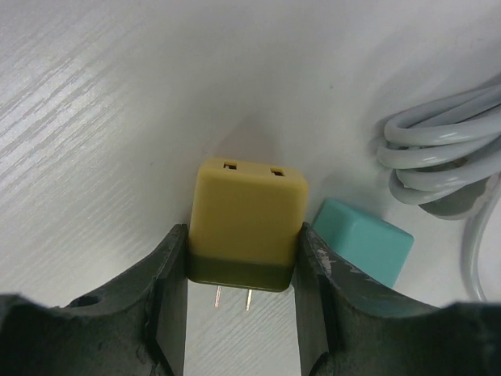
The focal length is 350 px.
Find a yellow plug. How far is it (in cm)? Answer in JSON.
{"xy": [251, 194], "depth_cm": 12.1}
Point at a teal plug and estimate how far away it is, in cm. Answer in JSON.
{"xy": [370, 242], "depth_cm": 14.9}
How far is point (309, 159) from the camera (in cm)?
15.8
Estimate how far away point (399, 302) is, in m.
0.069
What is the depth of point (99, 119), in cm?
13.0
